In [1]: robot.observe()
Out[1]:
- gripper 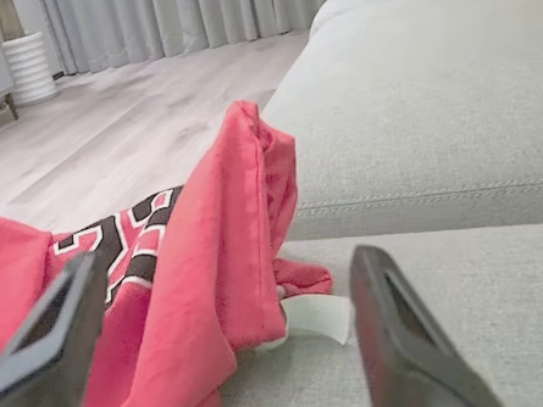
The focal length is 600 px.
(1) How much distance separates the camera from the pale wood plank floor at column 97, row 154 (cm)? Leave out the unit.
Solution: 214.1
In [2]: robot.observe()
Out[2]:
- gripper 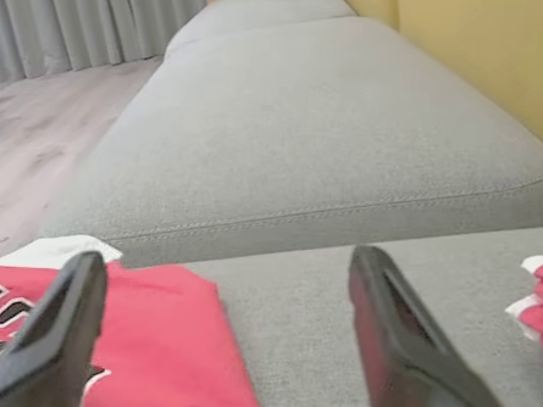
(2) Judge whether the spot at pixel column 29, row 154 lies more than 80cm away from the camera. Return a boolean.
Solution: True
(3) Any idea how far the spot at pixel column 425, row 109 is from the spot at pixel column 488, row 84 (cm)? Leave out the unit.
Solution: 21.0
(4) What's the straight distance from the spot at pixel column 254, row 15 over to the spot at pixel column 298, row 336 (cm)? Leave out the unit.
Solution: 172.5
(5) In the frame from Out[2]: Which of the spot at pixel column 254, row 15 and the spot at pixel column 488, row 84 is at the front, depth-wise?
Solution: spot at pixel column 488, row 84
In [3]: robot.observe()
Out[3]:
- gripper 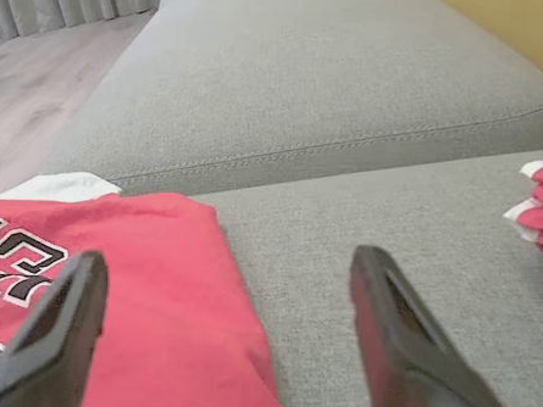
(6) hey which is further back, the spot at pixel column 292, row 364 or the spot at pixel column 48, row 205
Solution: spot at pixel column 48, row 205
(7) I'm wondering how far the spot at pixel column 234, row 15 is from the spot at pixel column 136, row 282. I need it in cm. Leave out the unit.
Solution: 77.3
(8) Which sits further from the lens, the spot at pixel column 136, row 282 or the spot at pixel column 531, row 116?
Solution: spot at pixel column 531, row 116
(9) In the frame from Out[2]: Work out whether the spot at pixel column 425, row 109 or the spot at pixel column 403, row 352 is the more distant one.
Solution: spot at pixel column 425, row 109
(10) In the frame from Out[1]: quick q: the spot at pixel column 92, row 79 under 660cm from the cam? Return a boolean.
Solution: True
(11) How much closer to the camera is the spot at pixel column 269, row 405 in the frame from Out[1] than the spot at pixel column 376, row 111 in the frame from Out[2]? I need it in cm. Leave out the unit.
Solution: 45.3
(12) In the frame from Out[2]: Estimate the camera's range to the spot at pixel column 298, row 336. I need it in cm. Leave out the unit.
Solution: 31.0
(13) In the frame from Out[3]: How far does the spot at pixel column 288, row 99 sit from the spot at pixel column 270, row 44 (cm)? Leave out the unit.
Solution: 17.2
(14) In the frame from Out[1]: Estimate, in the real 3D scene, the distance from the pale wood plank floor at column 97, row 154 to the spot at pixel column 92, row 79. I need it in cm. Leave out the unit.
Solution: 167.4
